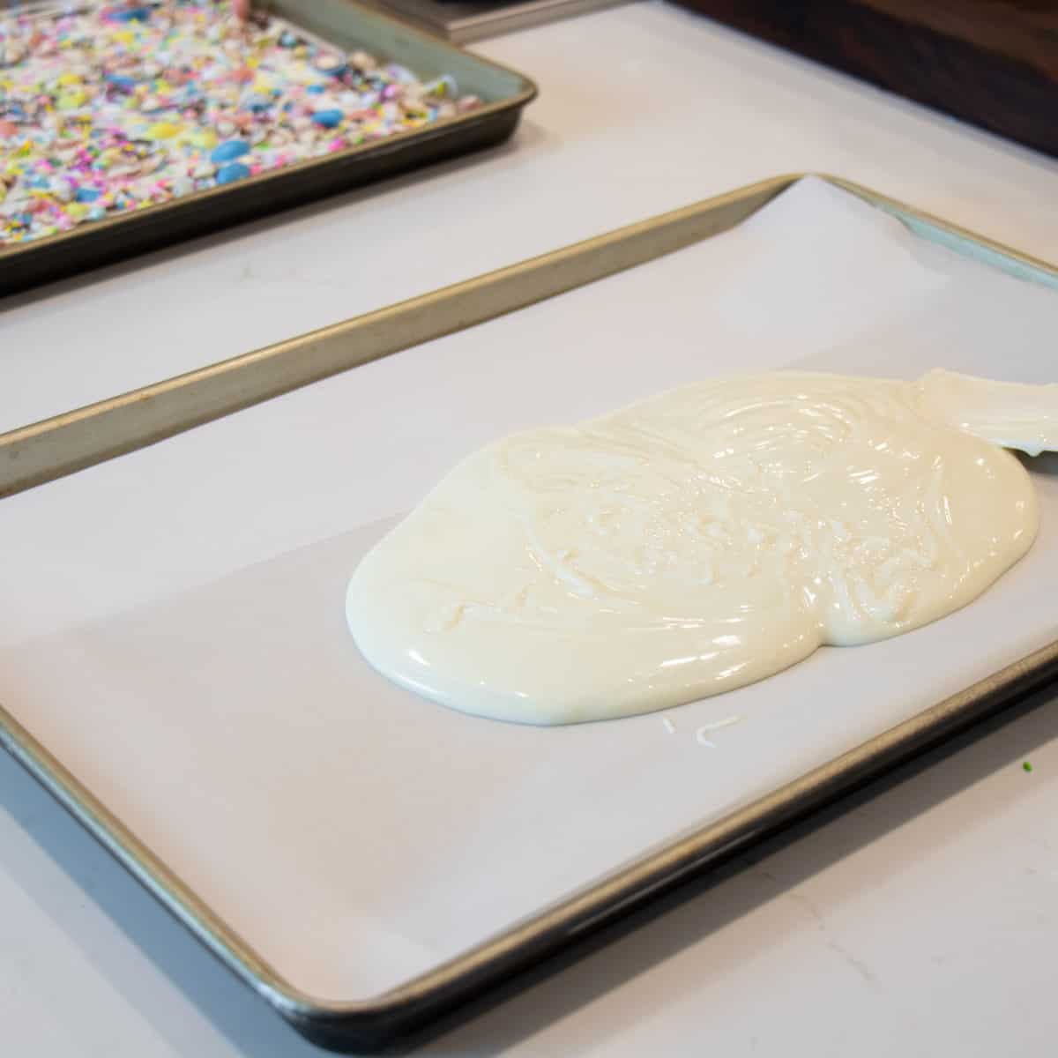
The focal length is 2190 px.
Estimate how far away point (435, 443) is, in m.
0.832
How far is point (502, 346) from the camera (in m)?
0.886
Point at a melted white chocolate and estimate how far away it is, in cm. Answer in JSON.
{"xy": [691, 547], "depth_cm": 75.9}
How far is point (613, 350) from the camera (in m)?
0.892
